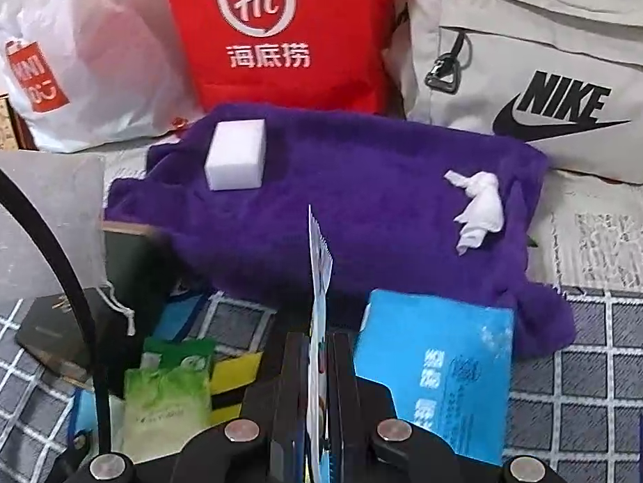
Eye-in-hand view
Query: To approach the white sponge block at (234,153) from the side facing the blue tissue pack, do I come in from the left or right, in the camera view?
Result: right
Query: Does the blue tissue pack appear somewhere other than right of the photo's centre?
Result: no
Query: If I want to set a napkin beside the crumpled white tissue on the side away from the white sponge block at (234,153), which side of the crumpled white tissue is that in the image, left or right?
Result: right
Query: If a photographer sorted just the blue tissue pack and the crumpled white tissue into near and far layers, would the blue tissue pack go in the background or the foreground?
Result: the foreground
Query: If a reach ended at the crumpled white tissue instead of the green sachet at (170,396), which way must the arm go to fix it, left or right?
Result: left
